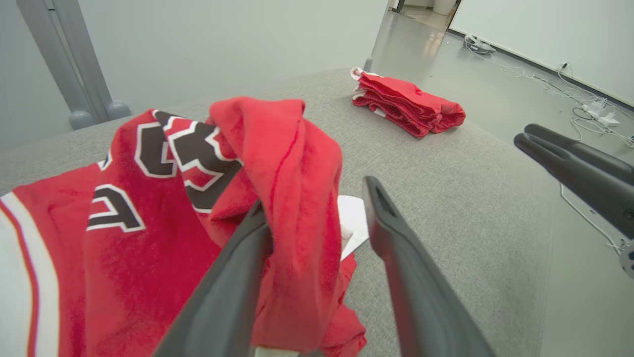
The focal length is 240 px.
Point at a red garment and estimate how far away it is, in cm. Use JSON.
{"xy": [423, 113], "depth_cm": 34.7}
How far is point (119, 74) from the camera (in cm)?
48.4
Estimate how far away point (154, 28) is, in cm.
47.9
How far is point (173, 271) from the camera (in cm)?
14.0
